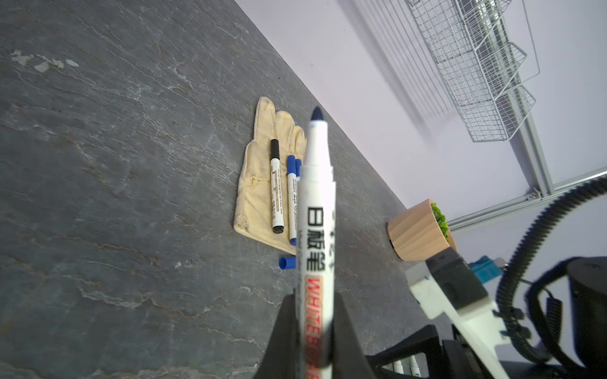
**Tell me the distance from the viewpoint to the pen @ (x=317, y=210). I need it in cm. Digits only.**
6.6

**Could you tell me how far apart the point at (x=222, y=79) and the pen @ (x=317, y=210) really are (cm)? Digits only.**
33.7

**Along the viewing direction, how far away is the point at (x=418, y=50) (cm)? Digits only.**
52.1

**Tell me the distance from the viewpoint to the point at (x=154, y=105). I need it in cm. Digits only.**
22.9

**What's the distance to the point at (x=422, y=33) from the camera position (cm)? Digits only.**
46.4

**What distance is the point at (x=315, y=53) from the camera at (cm)? Digits only.**
53.8

**Is the point at (x=405, y=27) farther from the camera than the point at (x=222, y=79)? Return a boolean.**
True

